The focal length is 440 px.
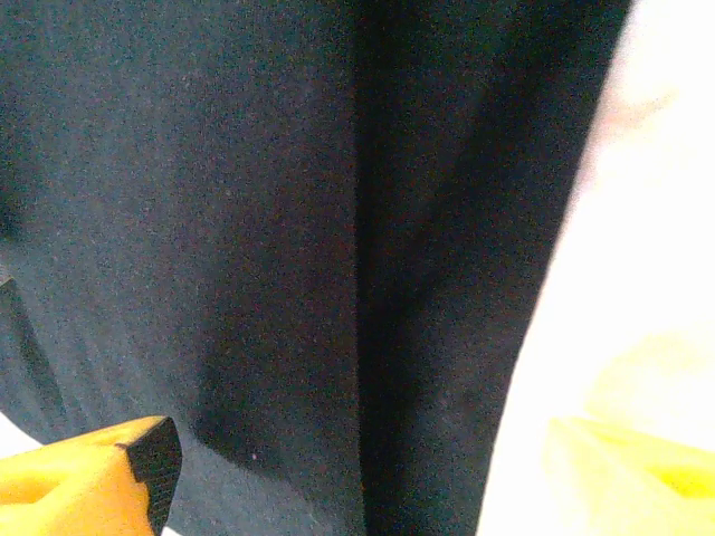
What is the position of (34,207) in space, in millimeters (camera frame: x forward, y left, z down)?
(155, 115, -23)

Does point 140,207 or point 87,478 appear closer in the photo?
point 87,478

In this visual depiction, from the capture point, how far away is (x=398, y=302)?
10.7 cm

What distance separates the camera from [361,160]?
3.74 inches

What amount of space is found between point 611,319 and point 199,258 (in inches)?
3.82

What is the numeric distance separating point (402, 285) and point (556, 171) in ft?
0.14

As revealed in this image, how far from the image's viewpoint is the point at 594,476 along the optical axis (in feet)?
0.24

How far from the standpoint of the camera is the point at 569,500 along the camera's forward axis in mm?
83

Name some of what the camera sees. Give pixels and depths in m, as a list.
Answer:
- pale tabletop (637, 223): 0.085 m

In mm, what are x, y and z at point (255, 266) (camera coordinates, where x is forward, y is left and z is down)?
(106, 25, -2)

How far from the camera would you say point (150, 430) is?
0.08 metres

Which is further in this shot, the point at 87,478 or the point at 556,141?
the point at 556,141

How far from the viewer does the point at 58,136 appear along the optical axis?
5.33 inches

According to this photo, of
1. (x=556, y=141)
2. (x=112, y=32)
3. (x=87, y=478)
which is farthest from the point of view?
(x=112, y=32)

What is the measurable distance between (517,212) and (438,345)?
1.43 inches

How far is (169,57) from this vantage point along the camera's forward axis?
0.333 ft

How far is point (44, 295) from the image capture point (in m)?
0.17

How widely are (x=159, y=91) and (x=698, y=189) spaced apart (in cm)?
11.7
